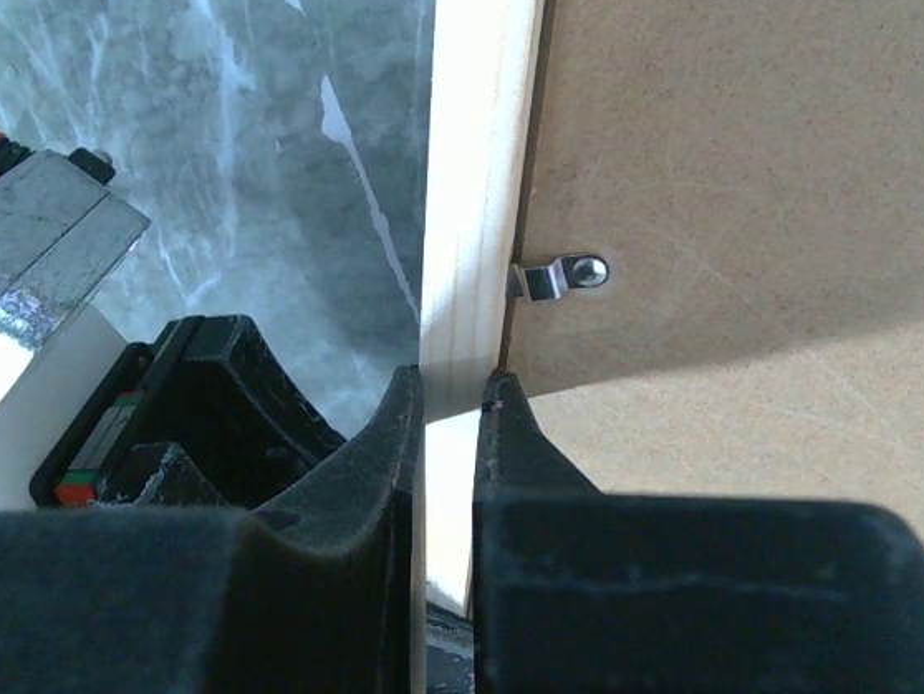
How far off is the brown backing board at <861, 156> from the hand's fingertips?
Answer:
90 millimeters
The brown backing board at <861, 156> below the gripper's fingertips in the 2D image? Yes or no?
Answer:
no
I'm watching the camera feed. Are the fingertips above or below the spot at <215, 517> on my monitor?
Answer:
above
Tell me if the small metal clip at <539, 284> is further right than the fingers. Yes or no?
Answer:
yes
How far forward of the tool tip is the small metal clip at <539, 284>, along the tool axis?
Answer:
22 millimeters
